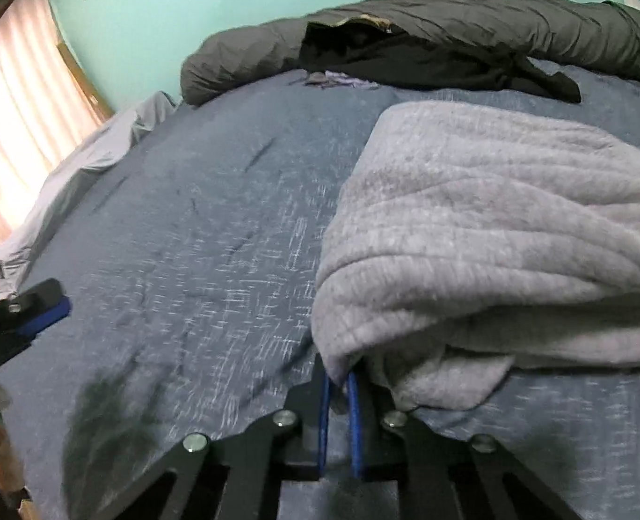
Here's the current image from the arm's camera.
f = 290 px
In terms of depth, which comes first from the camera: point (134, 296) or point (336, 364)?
point (336, 364)
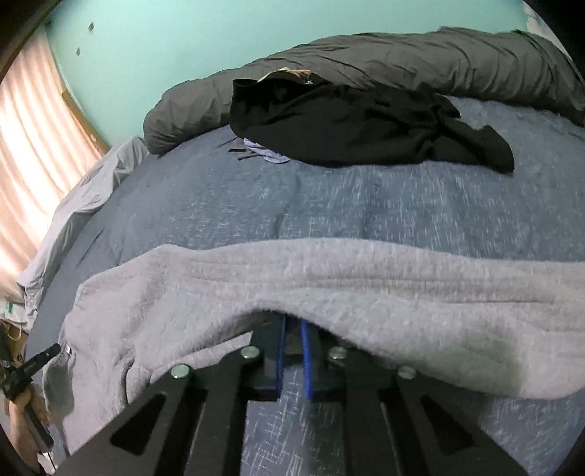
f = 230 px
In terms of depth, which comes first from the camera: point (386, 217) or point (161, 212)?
point (386, 217)
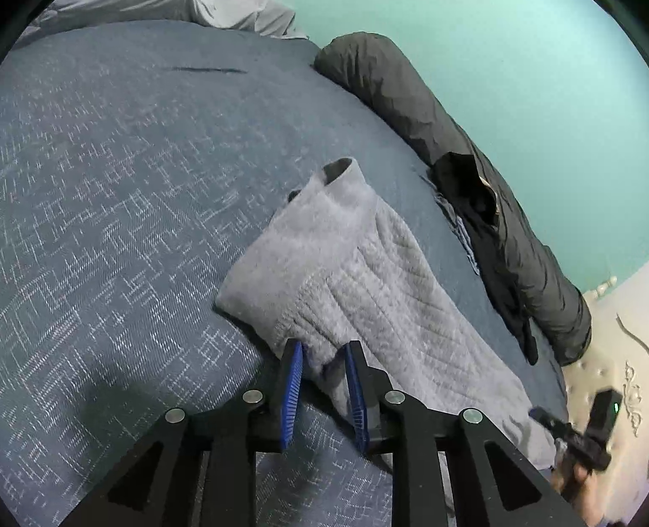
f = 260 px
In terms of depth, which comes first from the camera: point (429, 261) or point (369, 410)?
point (369, 410)
